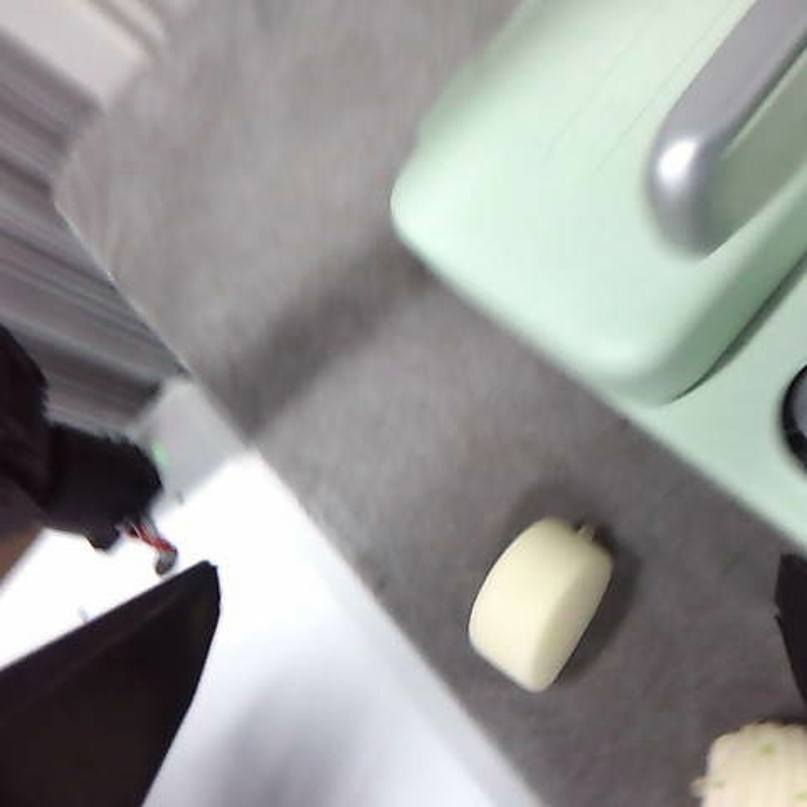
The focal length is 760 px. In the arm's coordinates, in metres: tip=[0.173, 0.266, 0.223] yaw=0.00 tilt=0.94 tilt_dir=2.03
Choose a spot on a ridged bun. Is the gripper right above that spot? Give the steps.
Ridged bun: pixel (770, 772)
Where the gripper would land: (775, 684)
Error right in the image ~ 0.000 m
Error up in the image ~ -0.029 m
Image right, in the arm's axes = (cos(yaw), sin(yaw)) = (cos(0.00), sin(0.00)) = (1.000, 0.000)
Image up, in the arm's axes = (-sin(yaw), cos(yaw)) = (0.000, 1.000)
Move = error right * image right + error up * image up = 0.000 * (1.000, 0.000) + (-0.029) * (0.000, 1.000) = (0.000, -0.029) m
New position = tip + move = (0.173, 0.266) + (0.000, -0.029) = (0.173, 0.237) m
Length of the move = sqrt(0.000**2 + (-0.029)**2) = 0.029 m
Lined up (within 0.02 m)? 0.029 >= 0.02, so no
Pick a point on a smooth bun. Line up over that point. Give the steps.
Smooth bun: pixel (538, 602)
Where the gripper would land: (775, 684)
Error right in the image ~ -0.074 m
Error up in the image ~ 0.027 m
Image right, in the arm's axes = (cos(yaw), sin(yaw)) = (cos(0.00), sin(0.00)) = (1.000, 0.000)
Image up, in the arm's axes = (-sin(yaw), cos(yaw)) = (0.000, 1.000)
Move = error right * image right + error up * image up = -0.074 * (1.000, 0.000) + 0.027 * (0.000, 1.000) = (-0.074, 0.027) m
New position = tip + move = (0.173, 0.266) + (-0.074, 0.027) = (0.099, 0.293) m
Length of the move = sqrt((-0.074)**2 + 0.027**2) = 0.079 m
Lined up before moving (within 0.02 m)? 0.079 >= 0.02, so no
